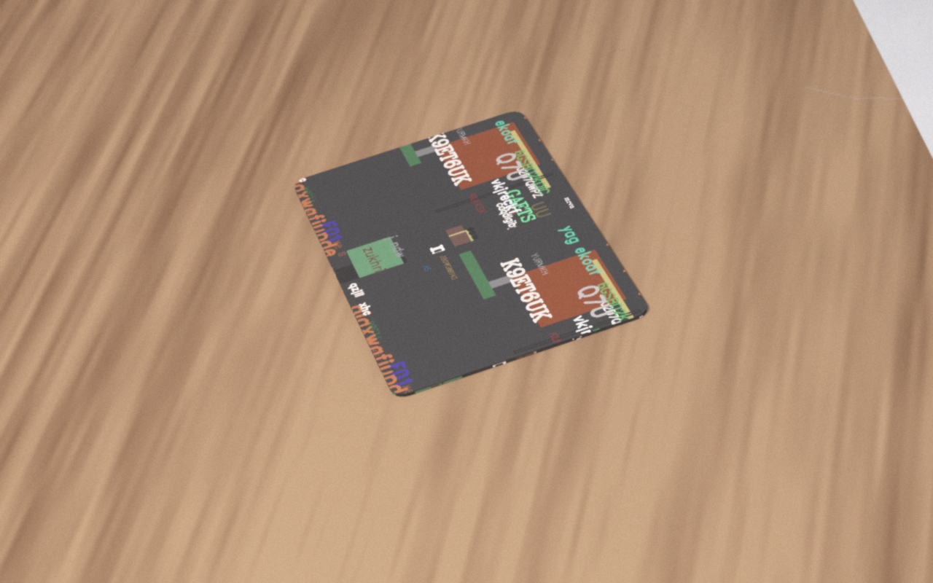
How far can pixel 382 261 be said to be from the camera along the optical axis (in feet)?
1.780

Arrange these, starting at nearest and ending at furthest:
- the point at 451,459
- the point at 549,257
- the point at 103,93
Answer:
1. the point at 451,459
2. the point at 549,257
3. the point at 103,93

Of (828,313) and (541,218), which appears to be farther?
(541,218)

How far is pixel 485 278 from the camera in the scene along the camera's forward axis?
0.531m

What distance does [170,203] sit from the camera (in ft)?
1.893

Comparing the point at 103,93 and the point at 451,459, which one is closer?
the point at 451,459

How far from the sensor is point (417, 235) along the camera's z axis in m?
0.548

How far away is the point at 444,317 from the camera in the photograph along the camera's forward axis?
52.3 cm

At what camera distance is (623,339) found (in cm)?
50.8

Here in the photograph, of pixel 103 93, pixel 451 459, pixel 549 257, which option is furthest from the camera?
pixel 103 93

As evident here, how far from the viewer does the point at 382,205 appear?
560mm

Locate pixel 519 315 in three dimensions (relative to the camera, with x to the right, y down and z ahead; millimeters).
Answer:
(11, 5, 519)

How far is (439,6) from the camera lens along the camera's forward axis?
0.626m

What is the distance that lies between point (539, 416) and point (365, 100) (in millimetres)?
130

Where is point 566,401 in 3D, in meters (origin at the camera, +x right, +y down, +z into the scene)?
(0.019, 0.021, 0.495)

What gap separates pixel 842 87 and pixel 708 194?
46 mm

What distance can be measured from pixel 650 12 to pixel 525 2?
3.2 cm

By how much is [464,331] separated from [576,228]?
3.8cm

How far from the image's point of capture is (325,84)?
0.606 meters

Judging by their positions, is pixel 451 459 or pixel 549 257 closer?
pixel 451 459

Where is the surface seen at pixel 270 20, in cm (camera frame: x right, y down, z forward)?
(-4.8, -6.7, 63.6)

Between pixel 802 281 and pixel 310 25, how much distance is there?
0.170m

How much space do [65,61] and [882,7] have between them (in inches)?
7.87
